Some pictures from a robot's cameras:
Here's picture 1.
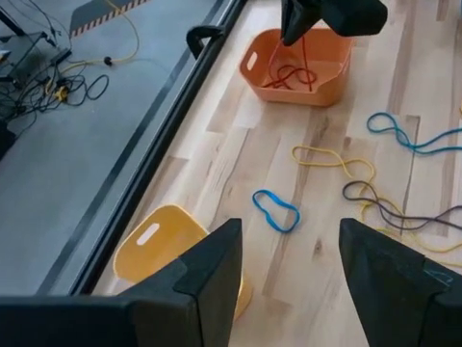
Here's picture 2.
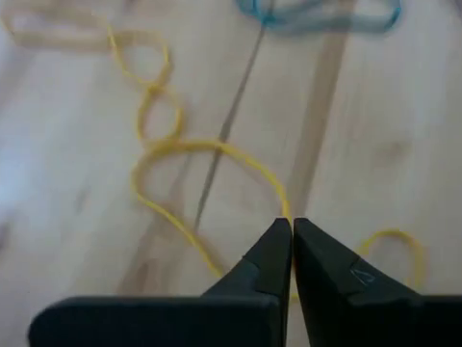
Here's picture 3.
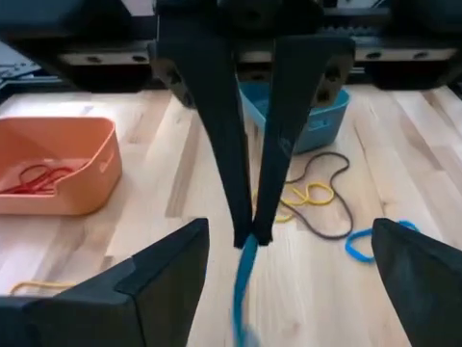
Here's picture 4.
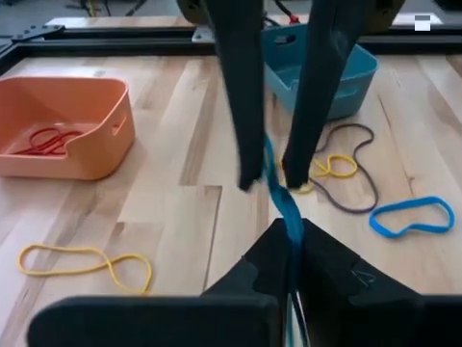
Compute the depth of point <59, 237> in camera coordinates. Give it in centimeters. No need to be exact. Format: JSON {"result_cm": 27}
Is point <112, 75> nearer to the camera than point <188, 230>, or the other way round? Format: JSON {"result": "point <188, 230>"}
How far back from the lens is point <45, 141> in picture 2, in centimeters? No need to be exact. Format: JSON {"result_cm": 16}
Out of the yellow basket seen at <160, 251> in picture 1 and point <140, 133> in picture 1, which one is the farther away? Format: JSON {"result": "point <140, 133> in picture 1"}
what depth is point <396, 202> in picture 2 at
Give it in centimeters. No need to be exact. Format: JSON {"result_cm": 13}
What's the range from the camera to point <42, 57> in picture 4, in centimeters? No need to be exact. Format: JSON {"result_cm": 53}
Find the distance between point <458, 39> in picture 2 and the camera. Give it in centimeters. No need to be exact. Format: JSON {"result_cm": 15}
